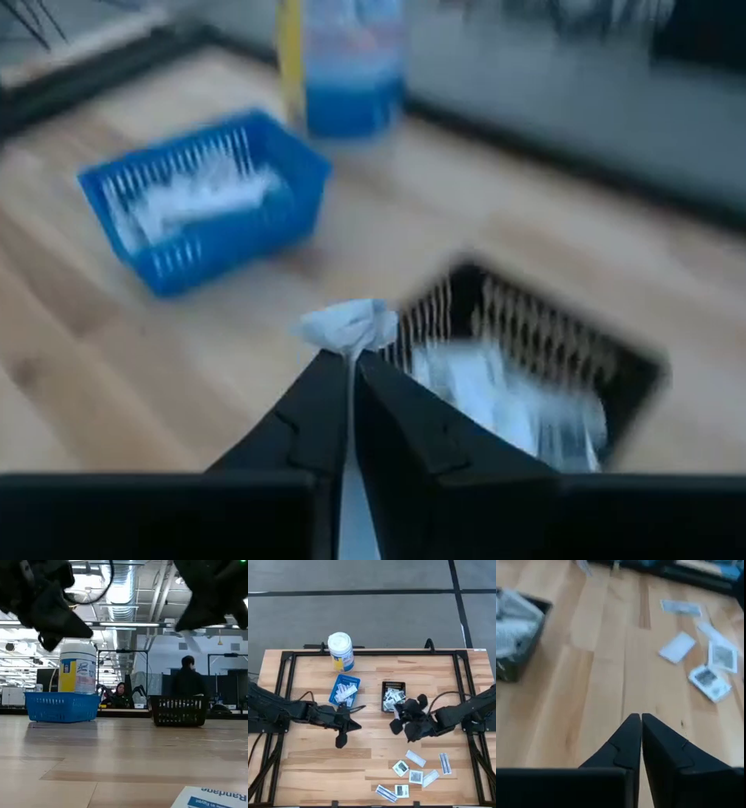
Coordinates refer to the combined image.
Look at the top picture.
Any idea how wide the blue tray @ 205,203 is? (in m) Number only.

0.153

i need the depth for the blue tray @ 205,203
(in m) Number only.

0.360

